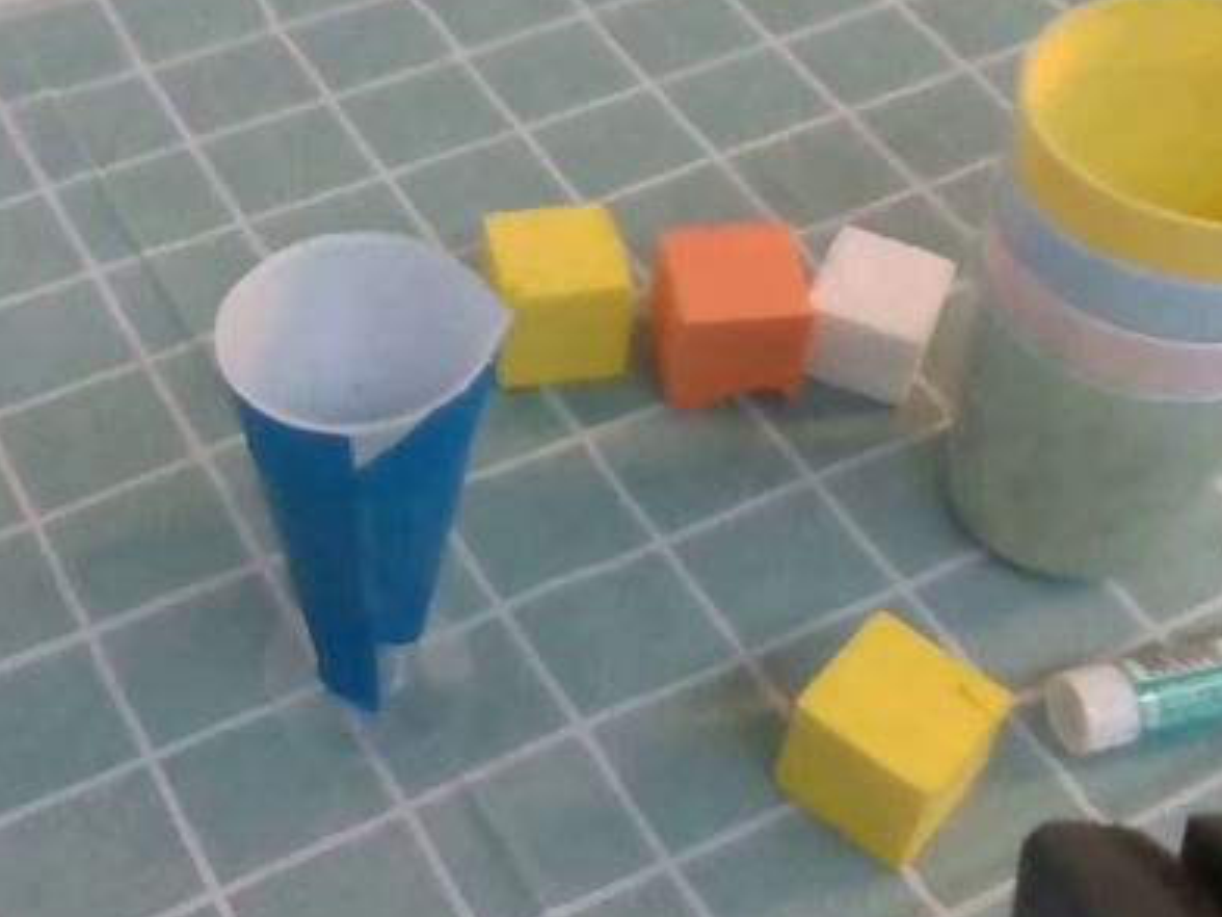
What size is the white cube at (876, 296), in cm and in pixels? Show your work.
True size ≈ 4.2 cm
Edge pixels: (845, 389), (896, 242)
Apparent size = √((896 − 845)² + (389 − 242)²) = 156 px
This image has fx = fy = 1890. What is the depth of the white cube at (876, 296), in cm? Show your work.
Distance from the camera = focal length × true size ÷ apparent size = 1890 × 4.2 ÷ 156 = 50.9 cm
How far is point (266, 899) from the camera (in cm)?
42.6
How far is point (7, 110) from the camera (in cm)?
59.4
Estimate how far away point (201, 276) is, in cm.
55.0
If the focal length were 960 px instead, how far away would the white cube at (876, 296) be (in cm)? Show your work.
Distance from the camera = focal length × true size ÷ apparent size = 960 × 4.2 ÷ 156 = 25.8 cm
